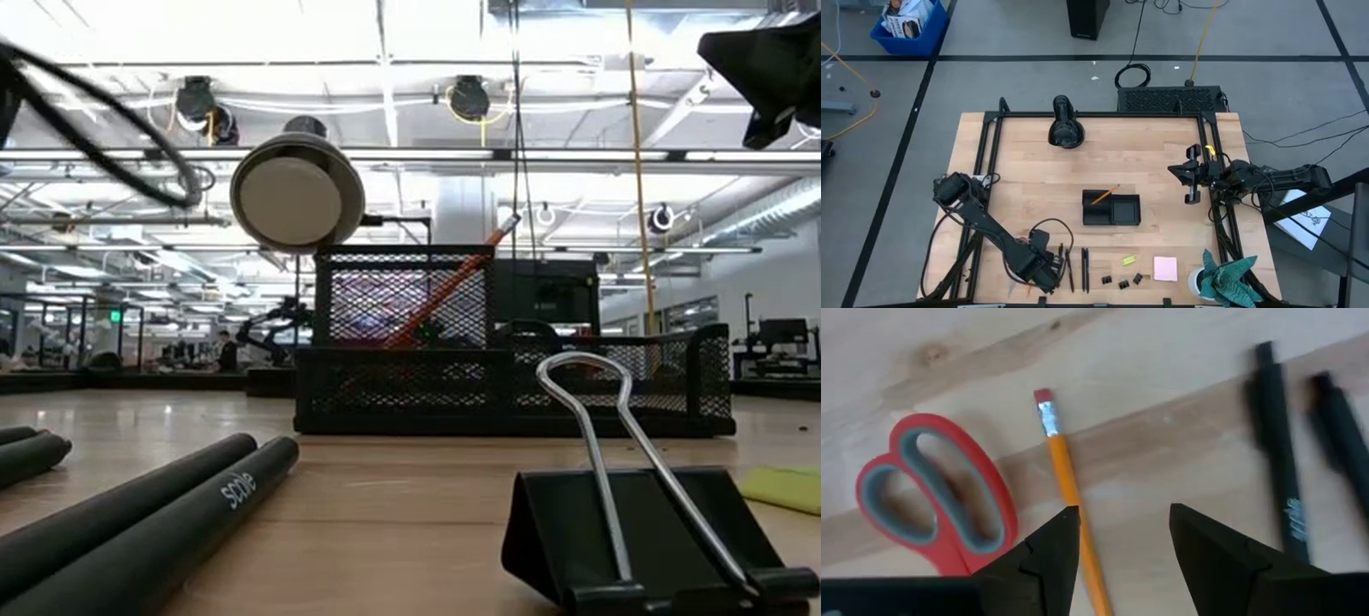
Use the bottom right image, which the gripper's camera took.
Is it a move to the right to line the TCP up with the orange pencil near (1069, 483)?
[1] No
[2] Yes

1

